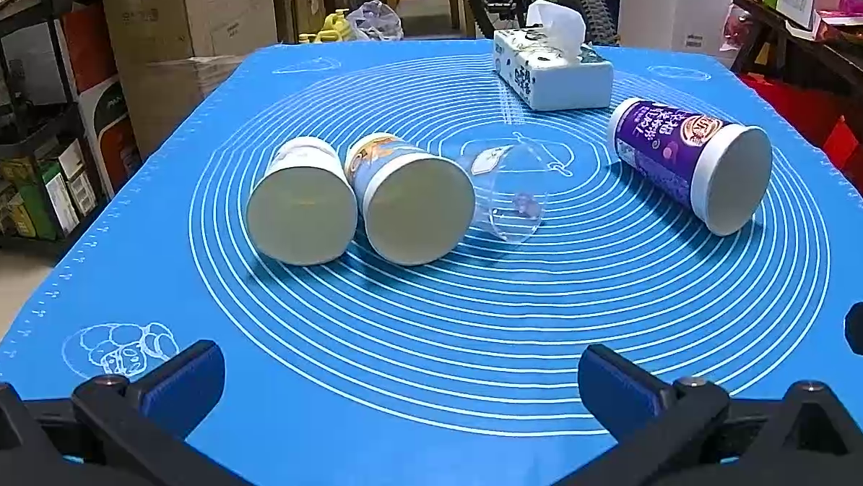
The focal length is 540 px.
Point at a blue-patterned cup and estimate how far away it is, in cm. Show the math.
Position in the image: (415, 201)
Opposite edges: (360, 211), (467, 175)
Apparent span = sqrt((467 - 360)^2 + (211 - 175)^2) = 113 px
Physical span ≈ 6.6 cm
Depth = focal length * physical span / apparent span = 540 * 6.6 / 113 = 31.5 cm
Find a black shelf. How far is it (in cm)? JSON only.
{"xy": [6, 123], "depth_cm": 92.1}
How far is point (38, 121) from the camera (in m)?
0.979
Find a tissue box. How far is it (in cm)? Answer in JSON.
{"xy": [552, 76], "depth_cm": 49.3}
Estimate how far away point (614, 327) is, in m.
0.278
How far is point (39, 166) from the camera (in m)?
0.962
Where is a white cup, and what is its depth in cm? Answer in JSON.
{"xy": [302, 203], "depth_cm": 31.3}
